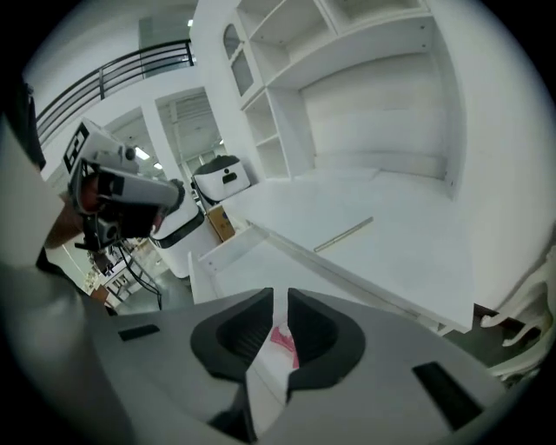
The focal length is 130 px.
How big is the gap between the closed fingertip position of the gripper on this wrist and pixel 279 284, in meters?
0.26

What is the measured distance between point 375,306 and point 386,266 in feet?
0.43

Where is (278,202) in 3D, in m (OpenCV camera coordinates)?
(-0.001, -0.080, 0.492)

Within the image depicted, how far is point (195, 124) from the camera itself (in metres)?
2.75

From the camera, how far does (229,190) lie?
4.305ft

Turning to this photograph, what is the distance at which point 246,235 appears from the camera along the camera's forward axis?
1.596 feet

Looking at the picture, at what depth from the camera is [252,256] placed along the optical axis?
1.533 feet

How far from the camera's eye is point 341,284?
0.939ft

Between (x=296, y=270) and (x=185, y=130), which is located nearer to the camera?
(x=296, y=270)

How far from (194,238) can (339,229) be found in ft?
4.11

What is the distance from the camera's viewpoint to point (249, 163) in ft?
4.84

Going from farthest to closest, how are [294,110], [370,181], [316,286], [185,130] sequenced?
[185,130] > [294,110] > [370,181] > [316,286]

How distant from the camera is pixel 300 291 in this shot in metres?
0.10

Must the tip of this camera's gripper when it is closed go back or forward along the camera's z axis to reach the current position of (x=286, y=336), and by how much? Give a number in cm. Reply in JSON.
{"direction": "forward", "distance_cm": 11.5}

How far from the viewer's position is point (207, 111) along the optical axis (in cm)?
232.4

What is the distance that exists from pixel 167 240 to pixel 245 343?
1263 millimetres

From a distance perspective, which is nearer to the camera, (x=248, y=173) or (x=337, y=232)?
(x=337, y=232)

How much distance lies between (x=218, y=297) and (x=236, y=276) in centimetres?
8.8

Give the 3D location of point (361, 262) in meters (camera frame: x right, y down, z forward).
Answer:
(0.132, 0.062, 0.184)

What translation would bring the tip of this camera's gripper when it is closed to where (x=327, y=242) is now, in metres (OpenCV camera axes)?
(0.100, -0.017, 0.135)

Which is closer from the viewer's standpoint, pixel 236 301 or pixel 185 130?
pixel 236 301

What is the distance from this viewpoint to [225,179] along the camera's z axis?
4.110 feet

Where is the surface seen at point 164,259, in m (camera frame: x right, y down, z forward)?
(-1.073, 0.342, 0.983)

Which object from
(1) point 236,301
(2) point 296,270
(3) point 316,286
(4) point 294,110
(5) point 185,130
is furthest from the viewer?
(5) point 185,130

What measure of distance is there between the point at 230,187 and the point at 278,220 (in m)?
1.13

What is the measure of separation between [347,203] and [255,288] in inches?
13.91

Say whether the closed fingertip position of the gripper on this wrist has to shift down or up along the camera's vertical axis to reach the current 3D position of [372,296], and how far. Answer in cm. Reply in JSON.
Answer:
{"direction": "down", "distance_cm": 11.1}
